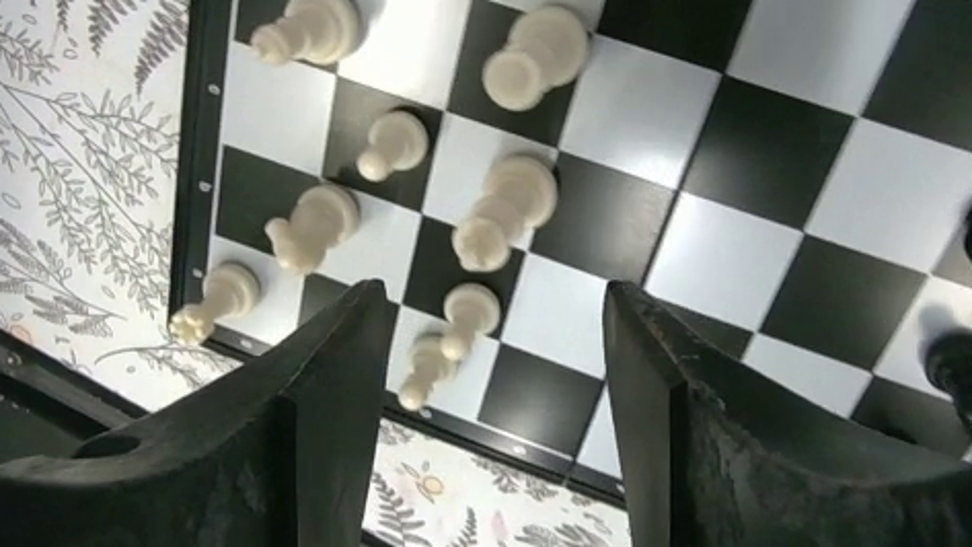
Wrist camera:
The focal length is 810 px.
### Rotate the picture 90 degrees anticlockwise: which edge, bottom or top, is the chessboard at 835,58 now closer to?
top

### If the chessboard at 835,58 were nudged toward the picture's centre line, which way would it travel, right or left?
left

